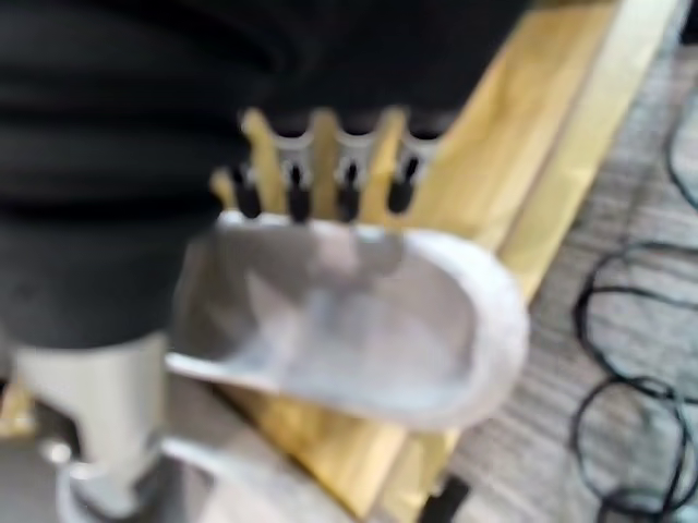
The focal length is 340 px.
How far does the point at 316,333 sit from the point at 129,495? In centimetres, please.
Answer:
9.3 centimetres
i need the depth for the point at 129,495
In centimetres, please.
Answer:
11.5 centimetres
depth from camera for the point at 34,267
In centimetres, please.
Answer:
6.3 centimetres
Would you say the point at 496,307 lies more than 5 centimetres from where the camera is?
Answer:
yep
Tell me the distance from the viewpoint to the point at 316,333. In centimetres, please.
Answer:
17.1 centimetres
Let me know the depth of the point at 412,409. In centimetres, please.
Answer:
13.2 centimetres
